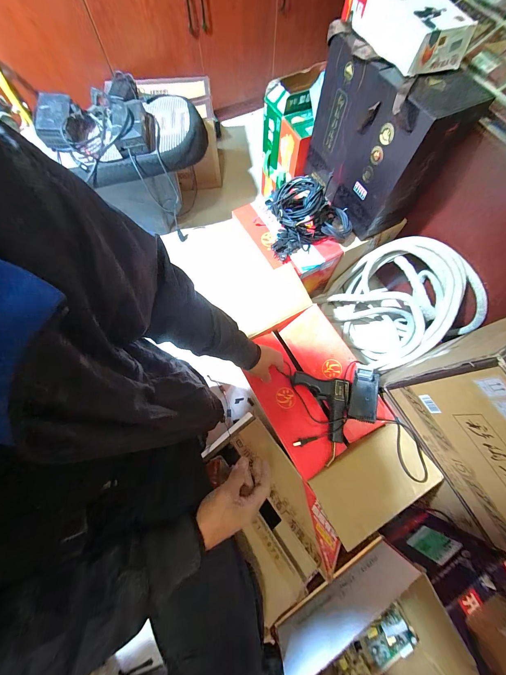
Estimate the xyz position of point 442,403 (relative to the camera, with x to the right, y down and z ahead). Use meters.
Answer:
(0.369, 0.125, 0.473)

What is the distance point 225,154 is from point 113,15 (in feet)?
1.998

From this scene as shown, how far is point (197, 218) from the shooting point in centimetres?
119.3

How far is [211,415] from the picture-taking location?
54.8 cm

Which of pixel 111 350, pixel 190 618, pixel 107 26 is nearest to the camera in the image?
pixel 111 350

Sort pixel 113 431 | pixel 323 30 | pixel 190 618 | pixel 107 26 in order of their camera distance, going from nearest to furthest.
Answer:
pixel 113 431, pixel 190 618, pixel 107 26, pixel 323 30

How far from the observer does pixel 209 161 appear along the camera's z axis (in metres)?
1.087

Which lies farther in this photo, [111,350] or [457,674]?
[457,674]

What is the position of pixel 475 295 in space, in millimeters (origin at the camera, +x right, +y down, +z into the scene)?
(669, -130, 714)

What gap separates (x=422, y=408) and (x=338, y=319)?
1.644ft

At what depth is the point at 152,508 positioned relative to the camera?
0.397 metres

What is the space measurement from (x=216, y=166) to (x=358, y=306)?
35.04 inches

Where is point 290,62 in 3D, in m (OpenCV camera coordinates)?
(0.187, -1.351, 1.163)

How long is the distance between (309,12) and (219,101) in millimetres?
511

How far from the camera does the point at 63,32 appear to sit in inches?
33.51

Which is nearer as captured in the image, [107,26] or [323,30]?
[107,26]

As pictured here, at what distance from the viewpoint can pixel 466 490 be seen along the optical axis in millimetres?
516

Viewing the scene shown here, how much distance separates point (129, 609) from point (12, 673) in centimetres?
9.6

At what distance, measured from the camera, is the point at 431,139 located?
0.499 m

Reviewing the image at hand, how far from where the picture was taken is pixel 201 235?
3.754ft

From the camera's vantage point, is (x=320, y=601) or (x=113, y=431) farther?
(x=320, y=601)

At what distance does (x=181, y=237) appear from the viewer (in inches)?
43.53

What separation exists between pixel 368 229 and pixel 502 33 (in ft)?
1.471
